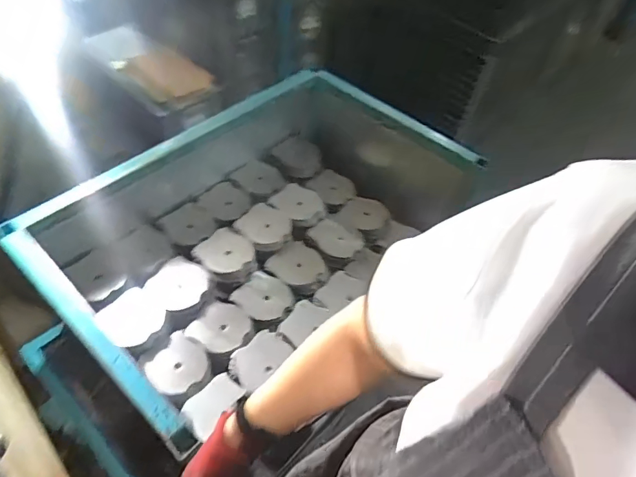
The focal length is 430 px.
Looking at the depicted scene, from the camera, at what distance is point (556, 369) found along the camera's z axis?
0.19 m

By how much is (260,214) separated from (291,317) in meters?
0.34

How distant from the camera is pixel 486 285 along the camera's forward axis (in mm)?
231

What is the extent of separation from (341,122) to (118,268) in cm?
81.9

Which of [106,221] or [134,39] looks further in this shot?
[134,39]

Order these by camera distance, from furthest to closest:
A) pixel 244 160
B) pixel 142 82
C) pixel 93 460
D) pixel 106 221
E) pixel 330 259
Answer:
pixel 142 82 → pixel 244 160 → pixel 330 259 → pixel 106 221 → pixel 93 460

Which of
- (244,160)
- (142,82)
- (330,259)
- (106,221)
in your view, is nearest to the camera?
(106,221)

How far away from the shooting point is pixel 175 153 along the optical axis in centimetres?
124.0

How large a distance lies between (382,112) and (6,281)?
3.893ft

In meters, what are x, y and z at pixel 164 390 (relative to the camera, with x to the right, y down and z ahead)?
(-0.348, 0.345, 0.976)

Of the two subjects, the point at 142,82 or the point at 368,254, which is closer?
the point at 368,254

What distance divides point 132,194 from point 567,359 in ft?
3.88

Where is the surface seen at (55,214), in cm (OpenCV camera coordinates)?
(-62.0, -5.7, 101.6)

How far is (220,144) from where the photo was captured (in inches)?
52.22

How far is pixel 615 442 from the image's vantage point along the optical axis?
0.583 ft

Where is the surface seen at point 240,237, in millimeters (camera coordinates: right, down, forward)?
(-220, -3, 1229)

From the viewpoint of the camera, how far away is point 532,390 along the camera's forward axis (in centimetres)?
19.8

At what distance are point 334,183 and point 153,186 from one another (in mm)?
577

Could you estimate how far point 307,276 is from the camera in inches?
48.27

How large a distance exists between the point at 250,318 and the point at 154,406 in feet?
1.35

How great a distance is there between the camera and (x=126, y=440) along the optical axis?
139.8 cm

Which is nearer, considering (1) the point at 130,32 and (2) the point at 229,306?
(2) the point at 229,306

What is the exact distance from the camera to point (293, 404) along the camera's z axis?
0.45 meters
